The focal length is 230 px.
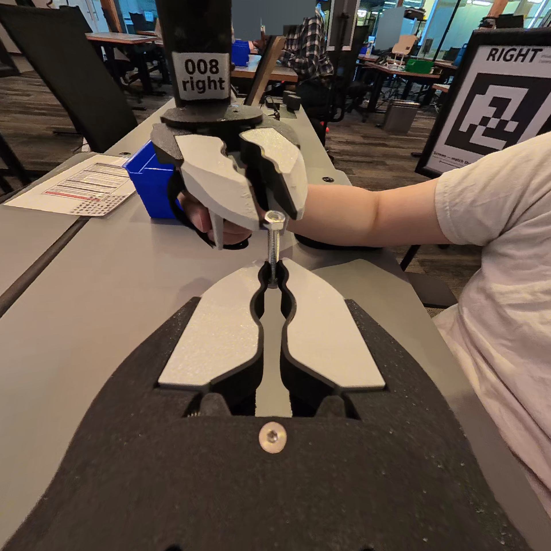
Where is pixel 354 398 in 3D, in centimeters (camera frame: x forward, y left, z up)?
(6.1, -2.1, -3.2)

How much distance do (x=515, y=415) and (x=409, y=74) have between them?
182.30 inches

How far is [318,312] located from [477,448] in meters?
0.286

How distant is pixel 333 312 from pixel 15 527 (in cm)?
29.2

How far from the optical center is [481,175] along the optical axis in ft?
0.949

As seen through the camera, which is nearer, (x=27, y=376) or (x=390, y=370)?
(x=390, y=370)

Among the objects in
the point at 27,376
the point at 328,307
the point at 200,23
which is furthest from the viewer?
the point at 27,376

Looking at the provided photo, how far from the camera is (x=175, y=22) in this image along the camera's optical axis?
0.466 feet

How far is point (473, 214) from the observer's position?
0.980 feet

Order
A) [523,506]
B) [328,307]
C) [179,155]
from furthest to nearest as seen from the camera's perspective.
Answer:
[523,506] > [179,155] > [328,307]

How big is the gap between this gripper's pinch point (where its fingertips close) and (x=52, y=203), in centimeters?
56.6

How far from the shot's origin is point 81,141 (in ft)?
8.075

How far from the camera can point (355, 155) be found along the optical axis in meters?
2.864

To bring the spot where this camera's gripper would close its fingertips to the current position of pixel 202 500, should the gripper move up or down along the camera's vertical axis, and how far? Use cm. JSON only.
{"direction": "down", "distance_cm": 4.7}

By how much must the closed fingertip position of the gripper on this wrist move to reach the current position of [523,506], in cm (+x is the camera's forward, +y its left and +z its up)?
(6.2, -22.3, -21.3)

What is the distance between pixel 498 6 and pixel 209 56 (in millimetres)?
7237

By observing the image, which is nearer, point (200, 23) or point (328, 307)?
point (328, 307)

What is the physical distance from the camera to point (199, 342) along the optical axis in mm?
75

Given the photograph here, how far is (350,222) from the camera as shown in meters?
0.367

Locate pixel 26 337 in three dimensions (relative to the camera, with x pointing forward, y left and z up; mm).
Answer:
(273, 295, -73)

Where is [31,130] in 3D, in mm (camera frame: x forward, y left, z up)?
(2592, 2733, 1630)

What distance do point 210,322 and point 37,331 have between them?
333mm

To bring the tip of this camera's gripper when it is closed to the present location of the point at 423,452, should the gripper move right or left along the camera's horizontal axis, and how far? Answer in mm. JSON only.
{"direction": "right", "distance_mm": 34}

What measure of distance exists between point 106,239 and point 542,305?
0.614 m

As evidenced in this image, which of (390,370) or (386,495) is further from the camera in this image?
(390,370)

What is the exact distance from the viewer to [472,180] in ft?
0.970

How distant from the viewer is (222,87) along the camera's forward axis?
18.0 cm
